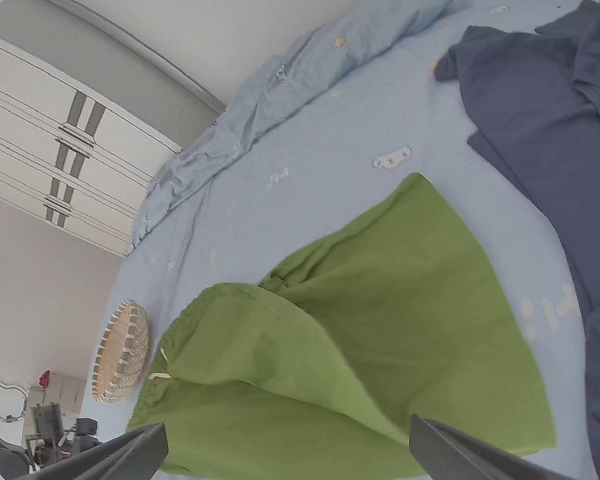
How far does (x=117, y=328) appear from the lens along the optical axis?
0.626 metres

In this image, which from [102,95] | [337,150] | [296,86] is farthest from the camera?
[102,95]

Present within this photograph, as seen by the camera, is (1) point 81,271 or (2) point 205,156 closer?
(2) point 205,156

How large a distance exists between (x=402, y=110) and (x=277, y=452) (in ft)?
1.513

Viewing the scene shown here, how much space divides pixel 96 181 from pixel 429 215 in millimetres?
1961

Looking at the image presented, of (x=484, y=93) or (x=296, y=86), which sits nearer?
(x=484, y=93)

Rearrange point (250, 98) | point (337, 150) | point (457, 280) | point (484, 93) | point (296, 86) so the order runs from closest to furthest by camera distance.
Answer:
point (457, 280)
point (484, 93)
point (337, 150)
point (296, 86)
point (250, 98)

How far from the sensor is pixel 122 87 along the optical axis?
3.789 ft

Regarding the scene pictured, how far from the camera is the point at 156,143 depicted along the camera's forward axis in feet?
4.313

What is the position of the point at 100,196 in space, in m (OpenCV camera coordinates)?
(-1.408, -0.371, 1.598)

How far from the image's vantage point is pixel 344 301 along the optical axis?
248 mm

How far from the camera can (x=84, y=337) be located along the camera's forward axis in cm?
251.0

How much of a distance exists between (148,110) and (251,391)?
1524 mm

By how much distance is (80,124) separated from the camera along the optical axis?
1137 millimetres

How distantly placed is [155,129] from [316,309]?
4.627ft

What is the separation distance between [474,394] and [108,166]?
1898mm

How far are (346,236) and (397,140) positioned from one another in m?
0.165

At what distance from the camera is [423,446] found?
0.068 metres

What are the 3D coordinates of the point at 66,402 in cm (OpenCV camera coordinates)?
(-261.6, 166.6, 186.4)

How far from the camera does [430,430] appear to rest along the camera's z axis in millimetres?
67

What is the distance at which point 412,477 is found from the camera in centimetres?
13.8

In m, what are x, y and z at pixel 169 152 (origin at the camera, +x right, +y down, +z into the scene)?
(-0.714, -0.515, 1.371)
